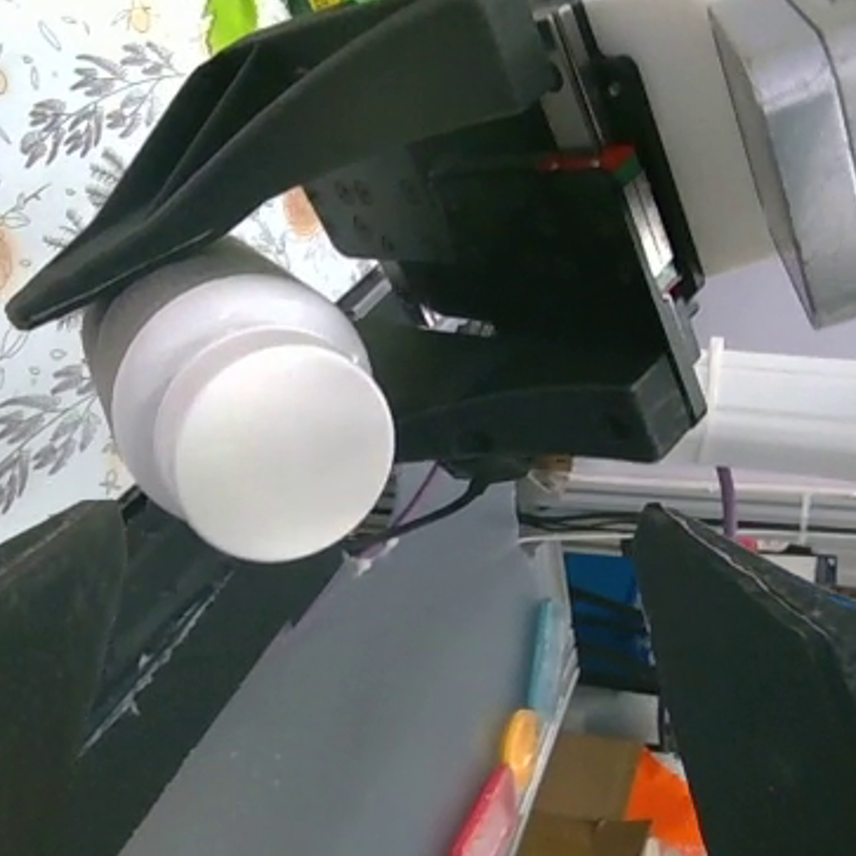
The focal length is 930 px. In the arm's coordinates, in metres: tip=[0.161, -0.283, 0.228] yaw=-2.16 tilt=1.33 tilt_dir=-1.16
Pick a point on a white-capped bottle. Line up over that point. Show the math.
White-capped bottle: pixel (246, 406)
Spot straight below the gripper: (291, 523)
Gap right in the image ≈ -0.011 m
Gap up in the image ≈ 0.019 m
Image right, in the arm's axes = (cos(yaw), sin(yaw)) = (cos(-2.16), sin(-2.16)) = (-0.556, -0.831)
Image up, in the arm's axes = (-sin(yaw), cos(yaw)) = (0.831, -0.556)
Move = gap right × image right + gap up × image up = -0.011 × (-0.556, -0.831) + 0.019 × (0.831, -0.556) = (0.022, -0.001) m
Goal = tip + move = (0.161, -0.283) + (0.022, -0.001) = (0.183, -0.284) m
Length of the move = √(0.022² + (-0.001)²) = 0.022 m
Lined up already (within 0.02 m)? 0.022 ≥ 0.02, so no
